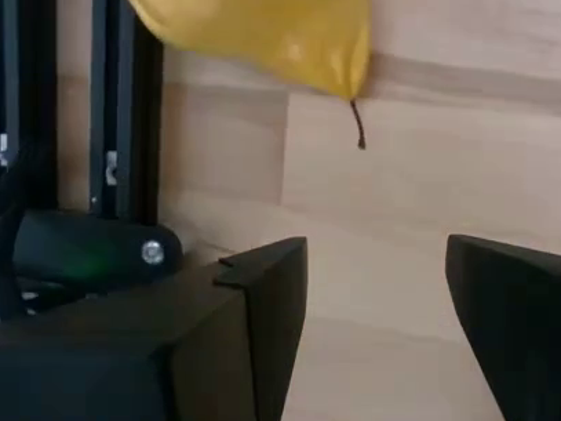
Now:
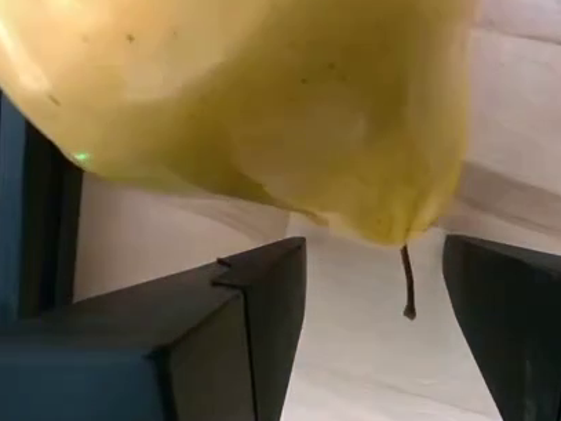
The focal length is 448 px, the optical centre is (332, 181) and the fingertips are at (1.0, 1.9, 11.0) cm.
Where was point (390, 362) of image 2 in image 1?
[362, 197]
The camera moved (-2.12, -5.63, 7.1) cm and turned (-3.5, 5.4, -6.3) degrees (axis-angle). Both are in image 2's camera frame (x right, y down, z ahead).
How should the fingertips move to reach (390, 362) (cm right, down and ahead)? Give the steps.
Match in image 1: (362, 197)
Lens distortion: small
With the camera's turn undone = (362, 197) rotated by (3.5, -5.4, 6.3) degrees = (319, 171)
Parallax in y = 171 - 362 = -191 px
Pixels from centre = 171 - 181 = -10 px
Depth = (focal length × move down - pixels from centre × move ahead) / parallax = (448 × (-5.63) - (-10) × 7.1) / (-191) = (-2522.24 - (-71)) / (-191) = -2451.24 / (-191) = 12.8 cm
Right of the camera = (x - centre x) × depth / focal length = (390 - 332) × 12.8 / 448 = 1.7 cm
Down from the camera = (y - centre y) × depth / focal length = (362 - 181) × 12.8 / 448 = 5.2 cm
From the fingertips = (right, down, depth) - fingertips = (1.7, 5.2, 12.8) - (1.0, 1.9, 11.0) = (0.7, 3.3, 1.8) cm
If I closed now, would that point be between the fingertips? no
